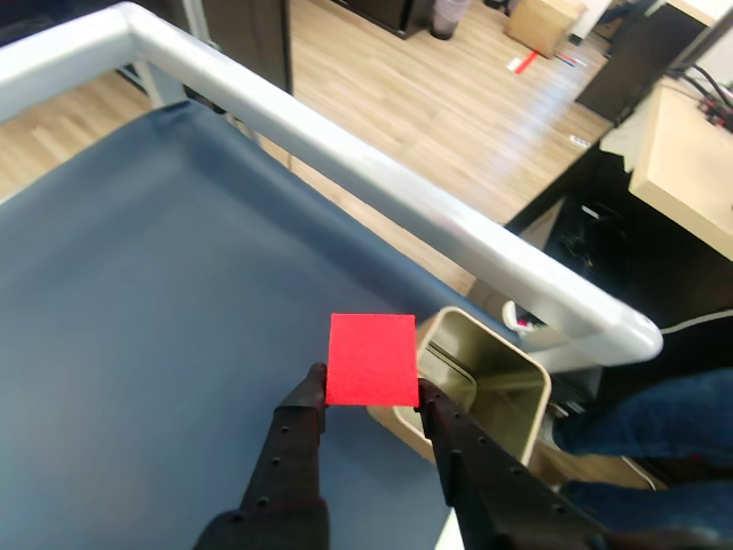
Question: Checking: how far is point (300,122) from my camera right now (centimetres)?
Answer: 22.3 centimetres

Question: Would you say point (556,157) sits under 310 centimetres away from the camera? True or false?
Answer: true

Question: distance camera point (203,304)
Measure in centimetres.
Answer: 24.2 centimetres

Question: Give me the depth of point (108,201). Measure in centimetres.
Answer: 27.5 centimetres

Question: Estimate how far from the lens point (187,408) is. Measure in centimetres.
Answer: 21.3 centimetres

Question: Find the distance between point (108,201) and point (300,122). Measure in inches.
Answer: 8.3 inches

